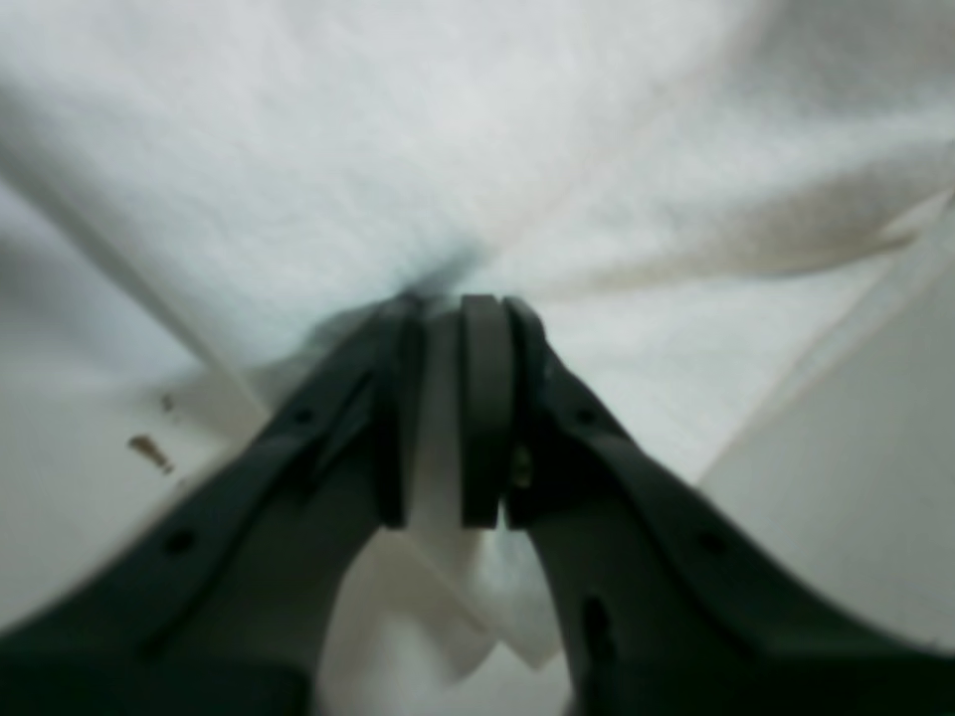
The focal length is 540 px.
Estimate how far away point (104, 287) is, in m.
0.111
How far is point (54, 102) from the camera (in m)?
0.094
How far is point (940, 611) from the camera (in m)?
0.148
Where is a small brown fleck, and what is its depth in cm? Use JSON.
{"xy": [144, 446], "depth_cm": 11.6}
